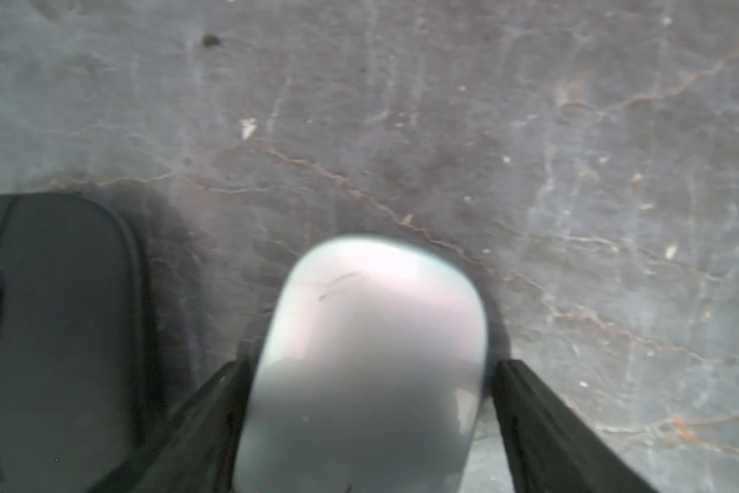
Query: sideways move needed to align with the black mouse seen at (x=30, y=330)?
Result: It comes to 7.5 centimeters left.
